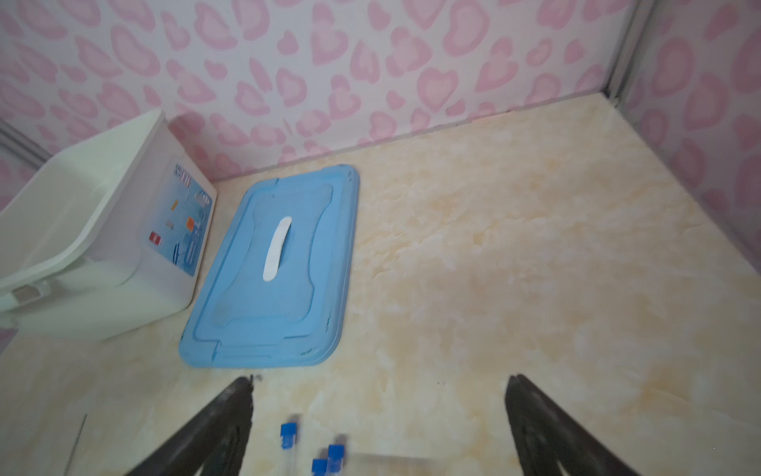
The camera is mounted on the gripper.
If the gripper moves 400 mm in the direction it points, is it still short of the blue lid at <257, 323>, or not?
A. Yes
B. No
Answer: B. No
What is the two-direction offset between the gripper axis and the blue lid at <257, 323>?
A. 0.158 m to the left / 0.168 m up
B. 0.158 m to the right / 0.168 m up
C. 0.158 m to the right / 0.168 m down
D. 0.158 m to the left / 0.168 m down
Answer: D. 0.158 m to the left / 0.168 m down
